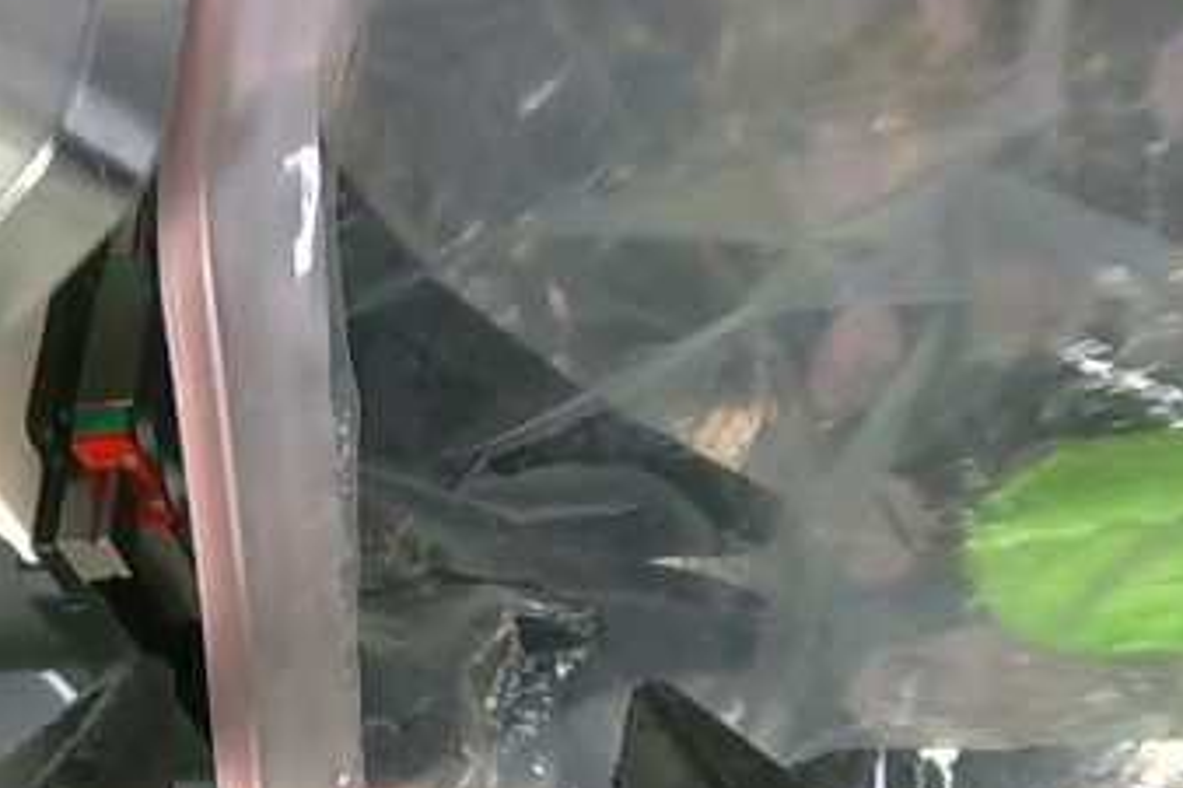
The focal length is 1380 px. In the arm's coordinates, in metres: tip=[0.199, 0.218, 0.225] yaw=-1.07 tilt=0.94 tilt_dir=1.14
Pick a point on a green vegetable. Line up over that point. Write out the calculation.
Green vegetable: pixel (1090, 544)
Where the gripper would land: (382, 694)
Offset right in the image ≈ 0.028 m
Offset up in the image ≈ -0.010 m (measured in the arm's xy plane; from this camera angle, the point appears above the landing spot)
Image right, in the arm's axes = (cos(yaw), sin(yaw)) = (cos(-1.07), sin(-1.07)) = (0.480, -0.877)
Image up, in the arm's axes = (-sin(yaw), cos(yaw)) = (0.877, 0.480)
Move = offset right × image right + offset up × image up = 0.028 × (0.480, -0.877) + (-0.010) × (0.877, 0.480) = (0.005, -0.029) m
New position = tip + move = (0.199, 0.218) + (0.005, -0.029) = (0.204, 0.189) m
Distance to move = √(0.005² + (-0.029)²) = 0.029 m
Lined up already (within 0.02 m)? 0.029 ≥ 0.02, so no
